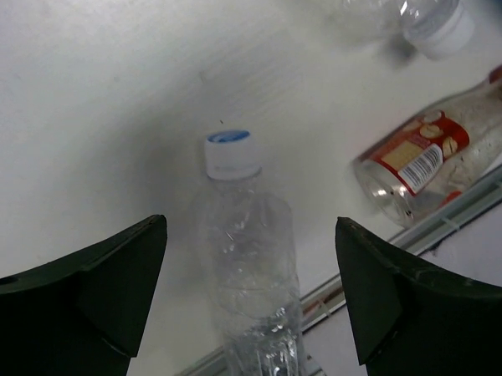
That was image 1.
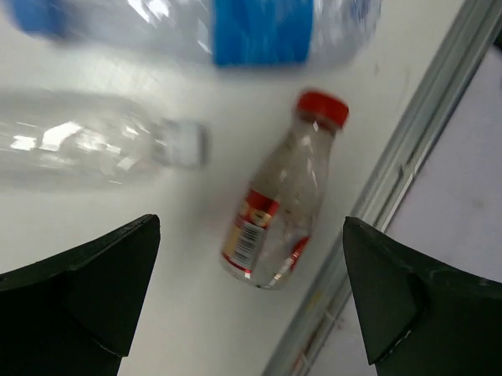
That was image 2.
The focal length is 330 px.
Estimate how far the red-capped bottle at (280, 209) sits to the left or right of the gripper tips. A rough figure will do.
Measured left/right from the fingertips, the red-capped bottle at (280, 209) sits 2 cm right.
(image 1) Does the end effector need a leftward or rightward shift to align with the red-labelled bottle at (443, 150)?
To center on the red-labelled bottle at (443, 150), the arm must translate right.
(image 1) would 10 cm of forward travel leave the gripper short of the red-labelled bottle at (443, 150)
nope
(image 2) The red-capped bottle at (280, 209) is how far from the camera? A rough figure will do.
The depth of the red-capped bottle at (280, 209) is 24 cm.
